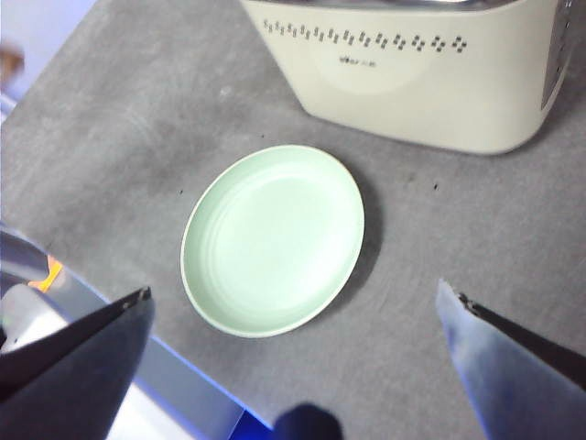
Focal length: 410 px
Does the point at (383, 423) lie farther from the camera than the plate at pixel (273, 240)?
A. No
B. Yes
A.
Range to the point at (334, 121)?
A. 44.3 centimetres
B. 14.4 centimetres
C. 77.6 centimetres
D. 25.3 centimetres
A.
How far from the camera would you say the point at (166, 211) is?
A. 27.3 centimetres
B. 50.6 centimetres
B.
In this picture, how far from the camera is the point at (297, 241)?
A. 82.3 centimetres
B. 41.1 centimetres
B.
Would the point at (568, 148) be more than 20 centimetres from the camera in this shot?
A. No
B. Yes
B.
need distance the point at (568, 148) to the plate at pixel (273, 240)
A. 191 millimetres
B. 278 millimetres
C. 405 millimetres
B.
